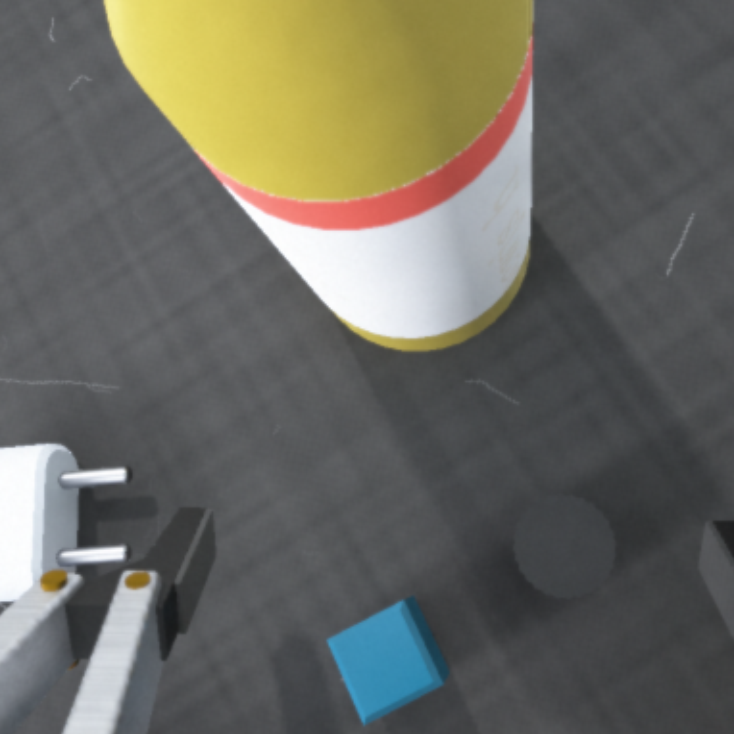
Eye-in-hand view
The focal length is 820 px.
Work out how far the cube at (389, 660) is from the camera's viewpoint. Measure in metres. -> ~0.181 metres
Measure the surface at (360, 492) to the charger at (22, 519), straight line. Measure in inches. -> ~3.2 inches
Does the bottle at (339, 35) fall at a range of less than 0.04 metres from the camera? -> no
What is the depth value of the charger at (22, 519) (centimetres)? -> ~20.4 centimetres
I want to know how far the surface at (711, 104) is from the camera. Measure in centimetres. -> ~21.2 centimetres
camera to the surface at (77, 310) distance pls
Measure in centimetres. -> ~23.4 centimetres
